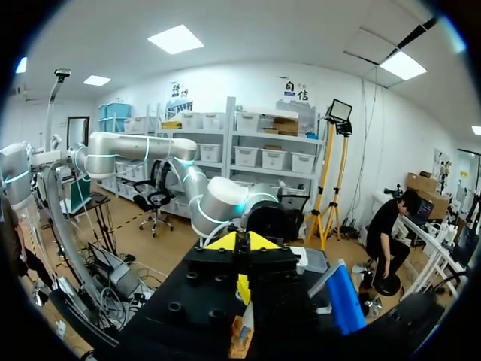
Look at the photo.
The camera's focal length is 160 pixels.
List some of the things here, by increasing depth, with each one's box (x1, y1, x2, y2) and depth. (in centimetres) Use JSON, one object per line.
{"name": "black office chair", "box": [133, 160, 174, 238], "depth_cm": 166.2}
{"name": "white storage bin", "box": [292, 152, 316, 174], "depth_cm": 174.8}
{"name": "yellow tripod", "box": [320, 135, 349, 242], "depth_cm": 179.9}
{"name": "white storage bin", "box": [237, 113, 260, 132], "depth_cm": 180.3}
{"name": "metal shelf", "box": [230, 165, 317, 180], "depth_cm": 182.1}
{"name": "white storage bin", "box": [262, 149, 286, 170], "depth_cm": 182.2}
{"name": "white storage bin", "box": [234, 146, 259, 167], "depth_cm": 187.2}
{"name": "white storage bin", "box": [203, 113, 226, 130], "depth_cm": 192.6}
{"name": "white storage bin", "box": [181, 112, 203, 130], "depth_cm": 195.3}
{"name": "white storage bin", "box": [198, 144, 222, 163], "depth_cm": 197.1}
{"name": "cardboard box", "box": [273, 117, 298, 136], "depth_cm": 197.4}
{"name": "blue storage bin", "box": [106, 102, 132, 118], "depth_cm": 236.0}

